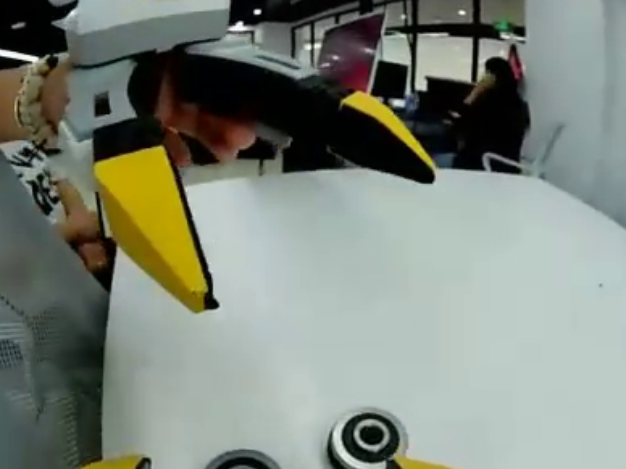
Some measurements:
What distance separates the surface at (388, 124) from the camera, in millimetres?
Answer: Looking through the camera, the surface at (388, 124) is about 135 mm away.
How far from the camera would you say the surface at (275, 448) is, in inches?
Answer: In camera coordinates, the surface at (275, 448) has a depth of 6.2 in.
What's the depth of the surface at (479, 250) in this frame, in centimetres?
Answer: Along the camera's viewing axis, the surface at (479, 250) is 39.8 cm out.
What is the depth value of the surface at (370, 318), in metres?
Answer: The distance from the camera to the surface at (370, 318) is 0.266 m.
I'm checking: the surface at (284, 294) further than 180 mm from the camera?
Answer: yes
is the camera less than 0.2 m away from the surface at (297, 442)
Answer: yes
